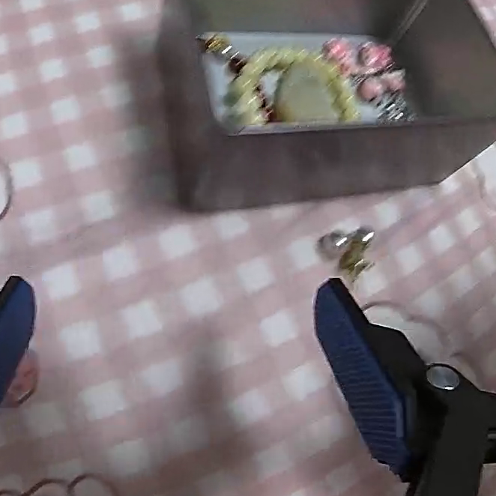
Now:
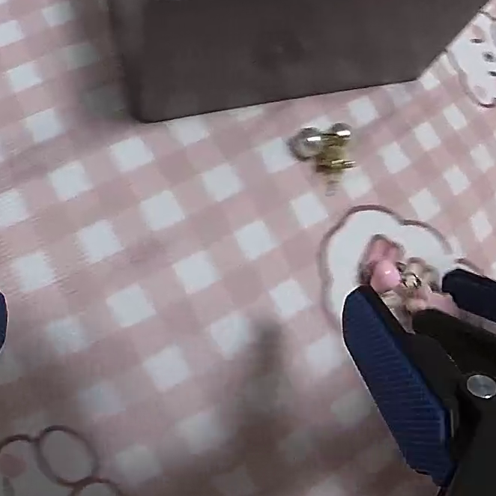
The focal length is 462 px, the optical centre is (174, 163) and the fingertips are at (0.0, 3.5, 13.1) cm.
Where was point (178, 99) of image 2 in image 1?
[225, 193]
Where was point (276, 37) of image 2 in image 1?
[318, 144]
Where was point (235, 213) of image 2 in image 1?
[264, 303]
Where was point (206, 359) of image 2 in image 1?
[224, 429]
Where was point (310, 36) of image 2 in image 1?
[349, 144]
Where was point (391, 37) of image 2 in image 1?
[420, 148]
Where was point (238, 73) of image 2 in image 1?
[281, 173]
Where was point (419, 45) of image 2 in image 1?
[445, 153]
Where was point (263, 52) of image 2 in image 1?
[305, 156]
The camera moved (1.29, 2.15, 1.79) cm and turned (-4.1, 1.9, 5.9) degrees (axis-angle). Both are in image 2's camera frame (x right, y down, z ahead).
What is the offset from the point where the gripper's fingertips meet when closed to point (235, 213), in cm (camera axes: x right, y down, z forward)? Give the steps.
Same point in image 1: (264, 303)
Lens distortion: too large to triangulate
Depth ≈ 16.0 cm
Right of the camera = (x - centre x) · depth / focal length = (235 - 174) · 16.0 / 462 = 2.1 cm
Down from the camera = (y - centre y) · depth / focal length = (213 - 163) · 16.0 / 462 = 1.7 cm
Offset = (right, down, depth) - fingertips = (2.1, 1.7, 16.0) - (0.0, 3.5, 13.1) = (2.1, -1.8, 2.9) cm
Between the fingers? no
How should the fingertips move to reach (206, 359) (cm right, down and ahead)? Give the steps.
Same point in image 1: (224, 429)
Lens distortion: too large to triangulate
Depth ≈ 13.9 cm
Right of the camera ≈ 1.0 cm
Down from the camera ≈ 6.3 cm
Offset = (right, down, depth) - fingertips = (1.0, 6.3, 13.9) - (0.0, 3.5, 13.1) = (1.0, 2.8, 0.8) cm
Between the fingers? no
